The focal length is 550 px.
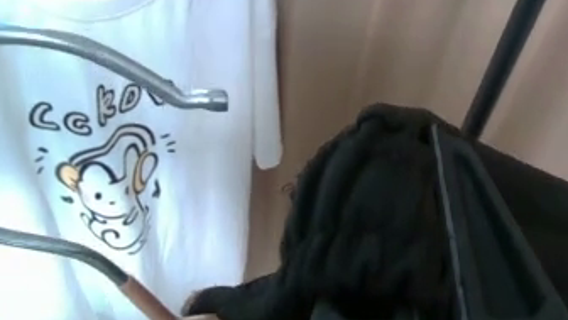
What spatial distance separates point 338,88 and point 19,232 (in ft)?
1.37

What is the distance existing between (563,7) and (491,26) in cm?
8.7

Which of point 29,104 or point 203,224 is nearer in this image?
point 29,104

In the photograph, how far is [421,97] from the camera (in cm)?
71.9

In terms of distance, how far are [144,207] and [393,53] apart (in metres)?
0.38

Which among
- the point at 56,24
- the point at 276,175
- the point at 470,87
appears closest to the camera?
the point at 56,24

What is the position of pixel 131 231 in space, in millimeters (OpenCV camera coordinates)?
(-193, 92, 753)

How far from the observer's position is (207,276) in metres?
1.03

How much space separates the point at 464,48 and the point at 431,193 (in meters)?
0.59

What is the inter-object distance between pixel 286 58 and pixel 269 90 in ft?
0.16

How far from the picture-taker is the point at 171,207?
83.1cm

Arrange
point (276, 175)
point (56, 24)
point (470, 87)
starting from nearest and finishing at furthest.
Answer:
point (56, 24) < point (470, 87) < point (276, 175)

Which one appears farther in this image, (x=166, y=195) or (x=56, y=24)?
(x=166, y=195)

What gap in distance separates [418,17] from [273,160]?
29.1 centimetres

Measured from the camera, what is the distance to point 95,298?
2.768 feet

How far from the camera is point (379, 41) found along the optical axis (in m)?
0.69

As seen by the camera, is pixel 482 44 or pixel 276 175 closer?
pixel 482 44

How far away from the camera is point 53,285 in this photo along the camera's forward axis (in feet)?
2.42

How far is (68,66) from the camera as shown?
0.57 metres

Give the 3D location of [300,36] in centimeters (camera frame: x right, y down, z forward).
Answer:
(2.3, -15.6, 70.5)

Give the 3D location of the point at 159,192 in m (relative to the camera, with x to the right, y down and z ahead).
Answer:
(-0.164, 0.044, 0.788)

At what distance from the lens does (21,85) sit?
56.8cm

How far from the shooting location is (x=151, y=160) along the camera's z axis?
0.73m
